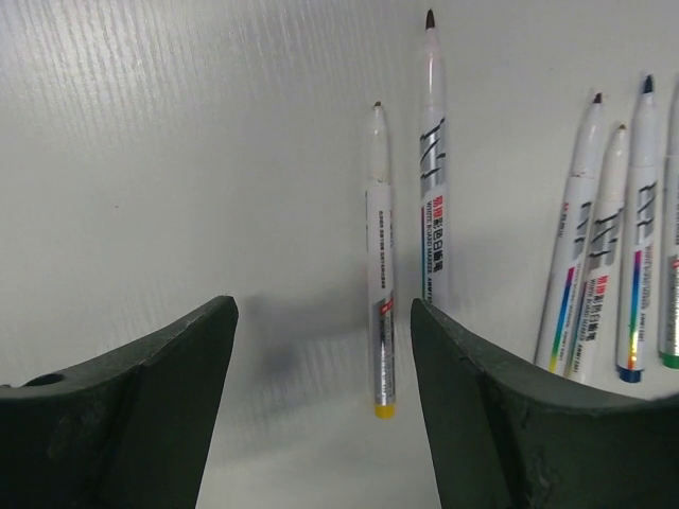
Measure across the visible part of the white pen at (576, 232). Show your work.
True size ≈ 1.2 cm
Edge pixels: (559, 230), (588, 235)
Size in the image = √((588 - 559)² + (235 - 230)²) = 29 px
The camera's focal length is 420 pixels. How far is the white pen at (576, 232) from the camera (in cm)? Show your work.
Distance = focal length × true size / size in the image = 420 × 1.2 / 29 = 17.4 cm
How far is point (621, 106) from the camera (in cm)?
16.9
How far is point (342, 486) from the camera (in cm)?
19.1
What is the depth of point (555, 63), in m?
0.162
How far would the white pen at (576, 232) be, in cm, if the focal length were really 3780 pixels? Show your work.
Distance = focal length × true size / size in the image = 3780 × 1.2 / 29 = 156.4 cm
